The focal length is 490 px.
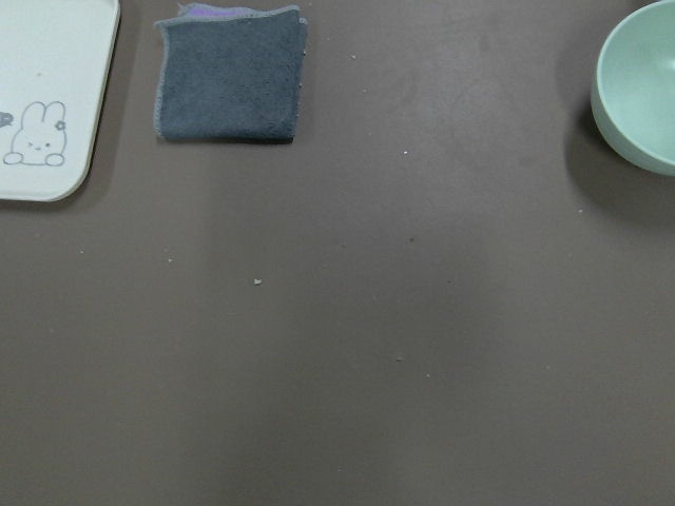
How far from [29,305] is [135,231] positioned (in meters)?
0.108

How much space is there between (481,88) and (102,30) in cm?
35.3

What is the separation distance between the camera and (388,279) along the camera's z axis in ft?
1.255

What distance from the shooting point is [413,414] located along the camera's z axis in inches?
14.15

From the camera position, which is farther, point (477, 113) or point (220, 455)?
point (477, 113)

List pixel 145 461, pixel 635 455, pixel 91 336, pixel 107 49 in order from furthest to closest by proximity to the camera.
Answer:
pixel 107 49
pixel 91 336
pixel 145 461
pixel 635 455

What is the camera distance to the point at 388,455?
35.5 centimetres

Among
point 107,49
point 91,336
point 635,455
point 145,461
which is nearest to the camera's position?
point 635,455

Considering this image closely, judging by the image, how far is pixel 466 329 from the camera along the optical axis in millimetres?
369

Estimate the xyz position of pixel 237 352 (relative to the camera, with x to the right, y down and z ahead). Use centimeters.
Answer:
(-7.9, 7.9, 38.2)

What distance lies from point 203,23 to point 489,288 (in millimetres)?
343

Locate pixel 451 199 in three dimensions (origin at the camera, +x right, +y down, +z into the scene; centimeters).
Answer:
(9.1, -4.1, 39.1)

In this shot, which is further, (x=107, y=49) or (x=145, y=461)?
(x=107, y=49)

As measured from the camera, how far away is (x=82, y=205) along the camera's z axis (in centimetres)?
42.4

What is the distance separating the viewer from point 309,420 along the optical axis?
1.199 ft

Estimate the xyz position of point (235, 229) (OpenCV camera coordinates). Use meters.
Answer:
(-0.086, -0.018, 0.405)

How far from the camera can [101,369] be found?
39.1 centimetres

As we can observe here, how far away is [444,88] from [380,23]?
0.085 m

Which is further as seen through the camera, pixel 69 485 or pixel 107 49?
pixel 107 49

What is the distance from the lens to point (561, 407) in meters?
0.350

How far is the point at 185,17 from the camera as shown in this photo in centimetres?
44.7

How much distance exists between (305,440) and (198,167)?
0.241 m

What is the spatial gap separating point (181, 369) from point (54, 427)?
0.112 meters
